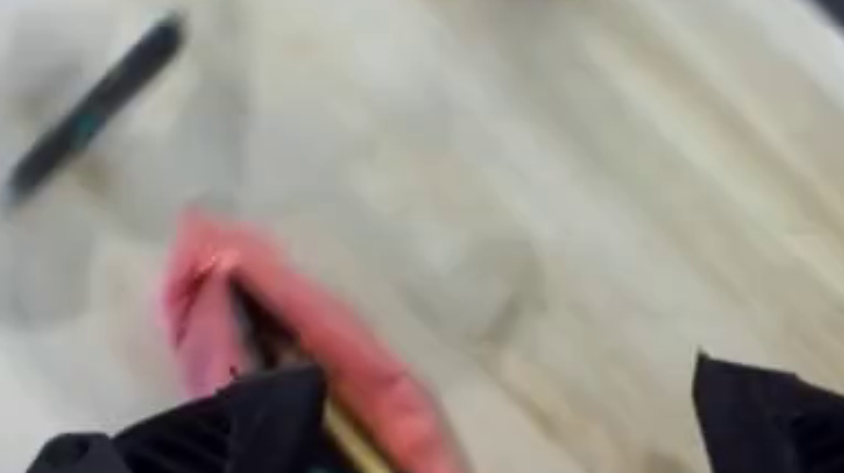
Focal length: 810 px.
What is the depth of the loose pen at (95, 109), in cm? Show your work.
Real size ≈ 14.4 cm
Edges: (7, 198), (184, 21)
Size in pixels = √((184 - 7)² + (198 - 21)²) = 250 px
Distance from the camera = focal length · real size / size in pixels = 810 · 14.4 / 250 = 46.7 cm
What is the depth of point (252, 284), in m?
0.370
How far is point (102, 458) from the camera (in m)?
0.138
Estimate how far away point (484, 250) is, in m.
0.473
